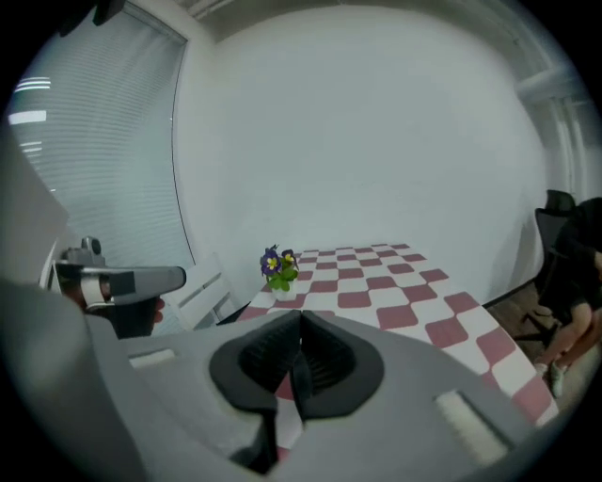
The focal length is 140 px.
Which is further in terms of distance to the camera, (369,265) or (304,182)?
(304,182)

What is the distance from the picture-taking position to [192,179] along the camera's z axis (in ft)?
1.898

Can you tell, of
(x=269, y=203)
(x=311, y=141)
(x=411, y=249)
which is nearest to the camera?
(x=411, y=249)

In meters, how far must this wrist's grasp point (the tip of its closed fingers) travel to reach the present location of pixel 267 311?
0.288

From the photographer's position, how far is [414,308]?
0.254 meters

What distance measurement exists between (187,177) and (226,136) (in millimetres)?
360

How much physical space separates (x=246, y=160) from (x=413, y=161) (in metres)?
0.881

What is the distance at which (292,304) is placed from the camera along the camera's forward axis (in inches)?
14.24

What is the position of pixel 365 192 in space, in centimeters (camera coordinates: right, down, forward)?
(30.6, -23.2, 64.2)

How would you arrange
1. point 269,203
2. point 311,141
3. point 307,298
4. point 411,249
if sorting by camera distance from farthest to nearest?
point 269,203, point 311,141, point 411,249, point 307,298

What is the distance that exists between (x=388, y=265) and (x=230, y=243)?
2.715 ft

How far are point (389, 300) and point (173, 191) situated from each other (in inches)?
35.70

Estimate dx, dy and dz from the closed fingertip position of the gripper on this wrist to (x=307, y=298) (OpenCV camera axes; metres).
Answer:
(0.019, 0.110, 0.270)

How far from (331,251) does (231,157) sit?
0.783 meters

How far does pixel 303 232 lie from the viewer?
0.758 meters

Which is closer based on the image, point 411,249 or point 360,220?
point 411,249

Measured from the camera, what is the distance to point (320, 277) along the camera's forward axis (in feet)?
1.563

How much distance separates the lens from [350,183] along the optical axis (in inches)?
25.41

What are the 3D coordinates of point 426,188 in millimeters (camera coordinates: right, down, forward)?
(631, -261, 565)

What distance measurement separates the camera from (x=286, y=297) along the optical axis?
1.195 feet

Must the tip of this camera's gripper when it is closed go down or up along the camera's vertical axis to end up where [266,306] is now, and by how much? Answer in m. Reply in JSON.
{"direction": "down", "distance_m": 0.132}

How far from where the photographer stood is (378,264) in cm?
48.4

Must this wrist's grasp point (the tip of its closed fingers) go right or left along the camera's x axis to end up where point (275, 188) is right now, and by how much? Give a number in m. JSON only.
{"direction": "left", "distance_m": 0.140}

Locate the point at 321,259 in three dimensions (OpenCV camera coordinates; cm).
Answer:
(8.3, 8.6, 62.3)

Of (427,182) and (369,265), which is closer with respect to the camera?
(369,265)

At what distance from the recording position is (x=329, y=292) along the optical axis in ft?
1.270
